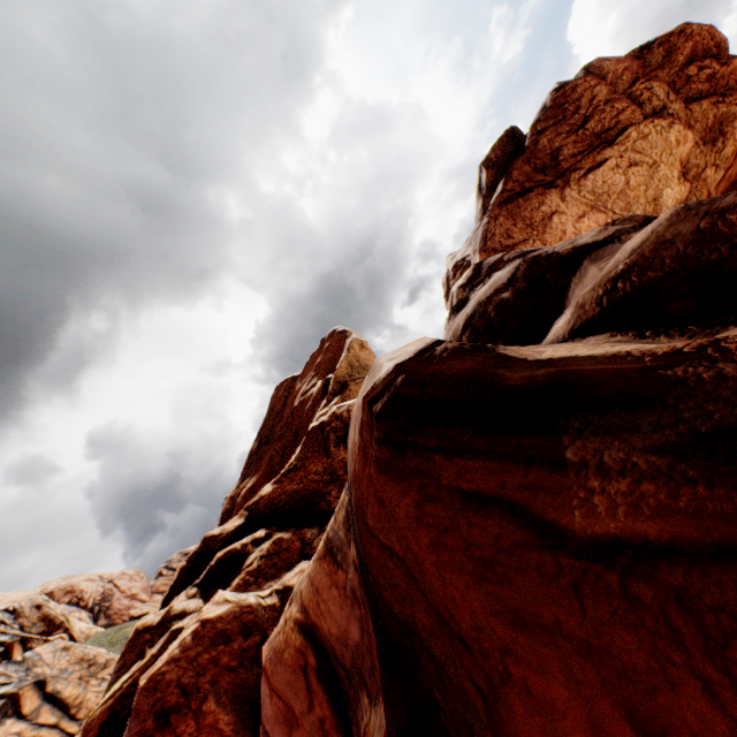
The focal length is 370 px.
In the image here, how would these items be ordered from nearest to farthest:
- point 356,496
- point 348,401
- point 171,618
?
point 356,496, point 171,618, point 348,401

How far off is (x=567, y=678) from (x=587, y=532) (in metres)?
0.79

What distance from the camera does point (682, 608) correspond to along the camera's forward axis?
1939 millimetres

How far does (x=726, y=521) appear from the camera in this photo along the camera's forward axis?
1991 millimetres

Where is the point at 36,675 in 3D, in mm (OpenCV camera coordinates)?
(-23483, 21692, 26047)

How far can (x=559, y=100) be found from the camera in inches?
995

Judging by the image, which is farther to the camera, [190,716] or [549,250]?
[190,716]

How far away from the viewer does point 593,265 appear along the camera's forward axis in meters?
5.83

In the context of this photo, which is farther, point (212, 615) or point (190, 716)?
point (212, 615)

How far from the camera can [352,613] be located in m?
5.71

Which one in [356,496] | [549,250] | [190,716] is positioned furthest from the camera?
[190,716]

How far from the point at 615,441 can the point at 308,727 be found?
21.7 feet

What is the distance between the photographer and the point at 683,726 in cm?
176

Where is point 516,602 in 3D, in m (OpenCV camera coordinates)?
(0.93, 1.48, 2.32)

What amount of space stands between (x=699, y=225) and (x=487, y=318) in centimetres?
359

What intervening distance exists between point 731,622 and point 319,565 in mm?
6299

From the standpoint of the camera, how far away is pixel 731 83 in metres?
22.3

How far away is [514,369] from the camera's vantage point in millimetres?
3482

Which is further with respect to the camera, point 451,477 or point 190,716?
point 190,716

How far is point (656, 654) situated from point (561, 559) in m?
0.57

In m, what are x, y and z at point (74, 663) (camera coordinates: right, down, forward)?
(-22.16, 22.24, 27.75)

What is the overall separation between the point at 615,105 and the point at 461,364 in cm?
2899

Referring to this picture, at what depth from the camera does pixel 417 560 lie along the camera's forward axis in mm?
3143
